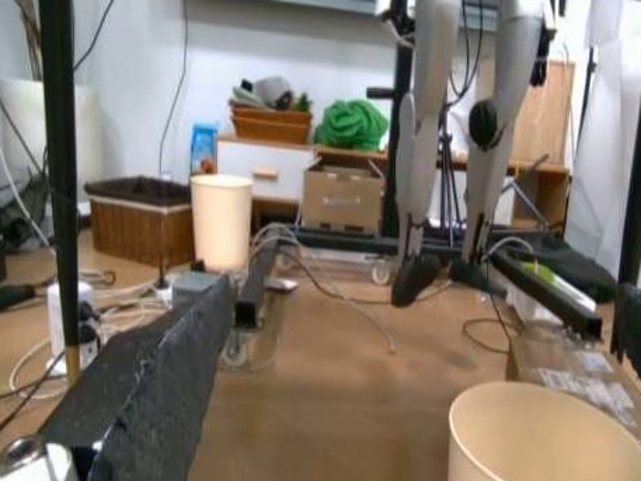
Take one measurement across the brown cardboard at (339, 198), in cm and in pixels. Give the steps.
Physical size: about 36.6 cm
Edges: (303, 196), (381, 202)
Apparent size = sqrt((381 - 303)^2 + (202 - 196)^2) = 78 px
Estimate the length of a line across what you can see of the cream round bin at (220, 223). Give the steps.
Physical size: about 21.8 cm
Edges: (194, 223), (250, 223)
Apparent size = 250 - 194 = 56 px
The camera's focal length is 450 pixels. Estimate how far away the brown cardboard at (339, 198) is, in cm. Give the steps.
Depth = focal length * physical size / apparent size = 450 * 36.6 / 78 = 211.2 cm
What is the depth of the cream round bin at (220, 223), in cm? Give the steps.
Depth = focal length * physical size / apparent size = 450 * 21.8 / 56 = 175.2 cm
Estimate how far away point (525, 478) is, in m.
0.635
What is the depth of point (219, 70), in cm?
246.7
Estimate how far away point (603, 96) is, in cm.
215.6
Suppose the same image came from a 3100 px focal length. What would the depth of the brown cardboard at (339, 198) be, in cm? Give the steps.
Depth = focal length * physical size / apparent size = 3100 * 36.6 / 78 = 1454.6 cm
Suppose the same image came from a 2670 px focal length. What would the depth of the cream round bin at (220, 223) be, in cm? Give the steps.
Depth = focal length * physical size / apparent size = 2670 * 21.8 / 56 = 1039.4 cm
